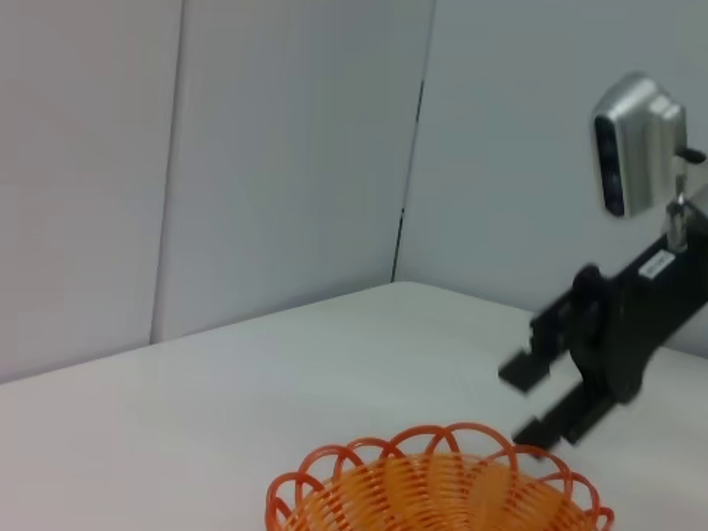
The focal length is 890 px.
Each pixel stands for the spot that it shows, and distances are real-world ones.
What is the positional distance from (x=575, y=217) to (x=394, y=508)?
53.4 cm

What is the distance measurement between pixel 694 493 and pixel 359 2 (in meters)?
0.500

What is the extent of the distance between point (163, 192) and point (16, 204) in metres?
0.123

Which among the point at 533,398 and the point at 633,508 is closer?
the point at 633,508

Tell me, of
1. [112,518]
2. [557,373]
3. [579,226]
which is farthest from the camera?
[579,226]

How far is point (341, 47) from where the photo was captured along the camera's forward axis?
795mm

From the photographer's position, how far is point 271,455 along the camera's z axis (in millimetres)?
510

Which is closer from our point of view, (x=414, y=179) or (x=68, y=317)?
(x=68, y=317)

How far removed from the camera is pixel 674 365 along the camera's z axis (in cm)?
80.3

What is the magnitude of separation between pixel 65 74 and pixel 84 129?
3.8 centimetres

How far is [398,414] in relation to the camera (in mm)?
596

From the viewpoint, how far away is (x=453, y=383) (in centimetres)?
67.0

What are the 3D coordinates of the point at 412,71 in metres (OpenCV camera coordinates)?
(0.060, -0.201, 0.918)

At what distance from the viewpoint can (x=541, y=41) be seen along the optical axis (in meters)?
0.877

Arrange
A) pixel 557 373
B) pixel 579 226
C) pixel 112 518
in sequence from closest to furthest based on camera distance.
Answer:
pixel 112 518
pixel 557 373
pixel 579 226

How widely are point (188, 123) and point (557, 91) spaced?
0.398 metres

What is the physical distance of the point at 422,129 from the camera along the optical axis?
958 millimetres

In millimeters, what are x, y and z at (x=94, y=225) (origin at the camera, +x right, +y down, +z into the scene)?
(-169, -27, 593)

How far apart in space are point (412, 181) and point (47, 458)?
1.898 feet

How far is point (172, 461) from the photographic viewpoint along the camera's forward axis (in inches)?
19.21

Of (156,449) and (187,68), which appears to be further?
(187,68)

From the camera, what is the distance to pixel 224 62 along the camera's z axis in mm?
662

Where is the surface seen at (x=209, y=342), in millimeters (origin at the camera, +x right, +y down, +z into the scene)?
(-110, 59, 690)
